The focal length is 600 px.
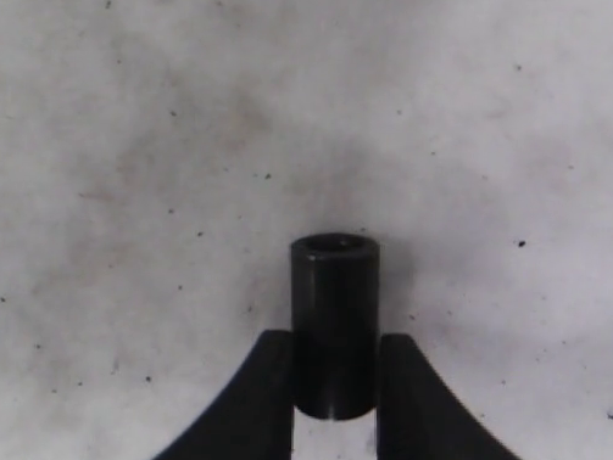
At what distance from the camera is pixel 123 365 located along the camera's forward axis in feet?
0.433

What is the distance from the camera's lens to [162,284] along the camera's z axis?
0.129 meters

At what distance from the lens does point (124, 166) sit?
0.125 m

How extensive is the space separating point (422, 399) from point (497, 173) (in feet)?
0.186

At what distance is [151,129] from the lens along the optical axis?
12.4 cm

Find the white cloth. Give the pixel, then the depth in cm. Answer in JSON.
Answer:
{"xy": [122, 122], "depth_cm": 12.3}

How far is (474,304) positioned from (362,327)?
0.031m

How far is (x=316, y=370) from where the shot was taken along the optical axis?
0.115 metres

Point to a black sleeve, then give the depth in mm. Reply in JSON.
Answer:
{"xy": [335, 292], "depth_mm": 111}

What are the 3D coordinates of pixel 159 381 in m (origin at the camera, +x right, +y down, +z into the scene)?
(-0.032, 0.032, 0.133)

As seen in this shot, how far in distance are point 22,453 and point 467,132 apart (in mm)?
117

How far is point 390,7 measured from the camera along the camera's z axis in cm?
12.0

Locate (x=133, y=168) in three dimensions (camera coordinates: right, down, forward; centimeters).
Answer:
(-3.6, -1.3, 12.5)

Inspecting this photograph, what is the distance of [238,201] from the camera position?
0.126 m

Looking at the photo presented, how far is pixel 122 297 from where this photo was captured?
12.9 centimetres

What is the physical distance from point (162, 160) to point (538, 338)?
8.9 cm
